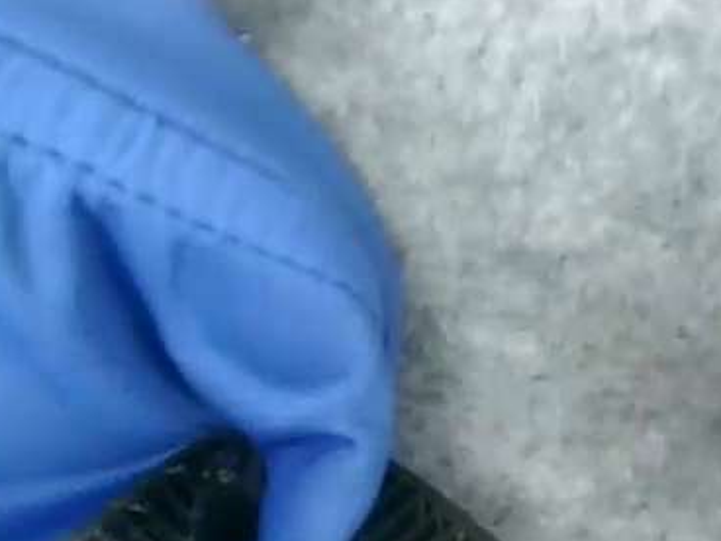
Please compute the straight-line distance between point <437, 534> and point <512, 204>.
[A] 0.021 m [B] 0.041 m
B
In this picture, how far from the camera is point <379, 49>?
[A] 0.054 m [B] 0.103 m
B
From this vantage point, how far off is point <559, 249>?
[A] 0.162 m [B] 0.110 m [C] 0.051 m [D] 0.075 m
B
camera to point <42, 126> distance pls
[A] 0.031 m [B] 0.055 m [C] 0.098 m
C
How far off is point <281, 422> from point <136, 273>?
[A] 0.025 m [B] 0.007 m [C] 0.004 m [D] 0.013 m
A
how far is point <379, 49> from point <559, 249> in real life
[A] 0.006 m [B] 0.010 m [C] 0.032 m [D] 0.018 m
C
